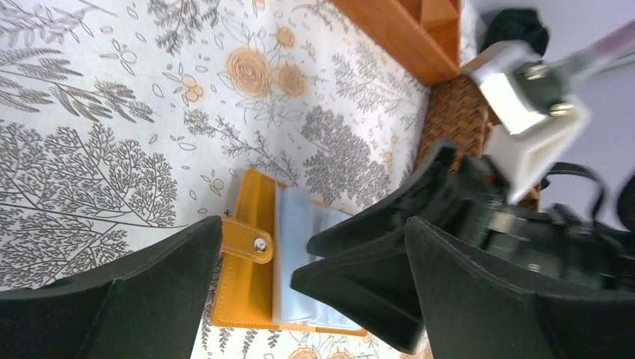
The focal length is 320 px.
The distance from the camera to the spot at pixel (276, 143) is 26cm.
The image puts the spot at pixel (353, 114) at a depth of 33cm.
The straight-line distance between the spot at pixel (276, 143) and the spot at pixel (252, 132) is 2cm.
In camera coordinates, the spot at pixel (28, 207) has a depth of 15cm.
The segment joining the spot at pixel (353, 114) and the spot at pixel (79, 137) has a length of 23cm.
